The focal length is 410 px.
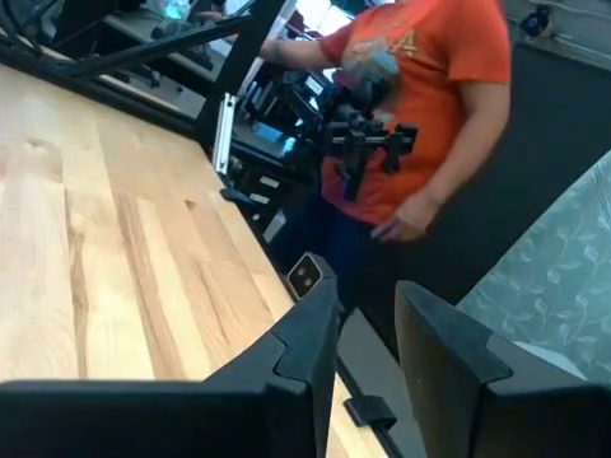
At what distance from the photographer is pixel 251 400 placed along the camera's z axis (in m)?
0.035

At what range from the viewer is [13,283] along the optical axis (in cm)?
29.3

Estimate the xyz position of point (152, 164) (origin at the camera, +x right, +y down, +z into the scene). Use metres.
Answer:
(-0.209, -0.088, 0.574)

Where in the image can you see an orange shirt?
[427,88]

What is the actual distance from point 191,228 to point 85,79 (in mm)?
347

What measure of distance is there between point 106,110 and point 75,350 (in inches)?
18.59

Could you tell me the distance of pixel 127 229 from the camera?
1.372ft

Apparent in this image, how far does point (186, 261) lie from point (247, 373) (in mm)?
388

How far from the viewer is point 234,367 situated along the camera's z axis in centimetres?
6.3

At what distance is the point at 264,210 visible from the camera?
0.865 metres

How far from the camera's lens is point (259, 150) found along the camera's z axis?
0.808m

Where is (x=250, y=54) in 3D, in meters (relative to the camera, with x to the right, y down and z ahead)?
(-0.090, -0.286, 0.680)

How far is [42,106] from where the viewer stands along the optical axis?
1.745ft

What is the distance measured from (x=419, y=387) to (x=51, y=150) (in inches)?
19.35

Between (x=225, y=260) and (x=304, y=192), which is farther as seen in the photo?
(x=304, y=192)

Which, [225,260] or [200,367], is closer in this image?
[200,367]

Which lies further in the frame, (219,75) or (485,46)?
(485,46)

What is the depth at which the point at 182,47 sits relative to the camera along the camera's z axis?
64.7 centimetres
